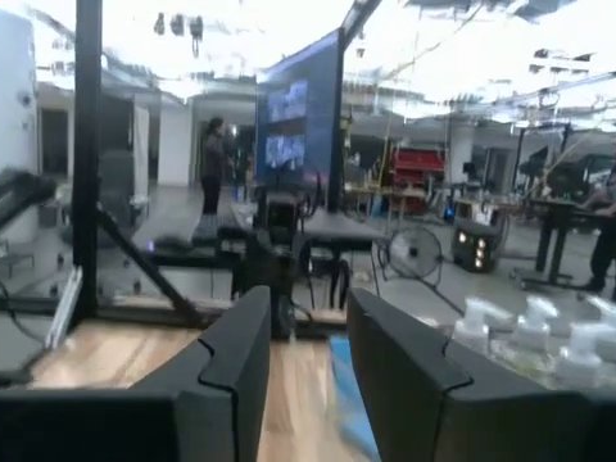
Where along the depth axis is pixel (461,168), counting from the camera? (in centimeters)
476.5 cm
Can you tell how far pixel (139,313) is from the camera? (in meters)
0.838 m
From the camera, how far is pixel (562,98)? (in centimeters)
462.3 cm
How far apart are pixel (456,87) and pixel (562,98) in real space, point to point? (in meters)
1.110 m
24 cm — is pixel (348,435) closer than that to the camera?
No
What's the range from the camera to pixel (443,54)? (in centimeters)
439.1 cm
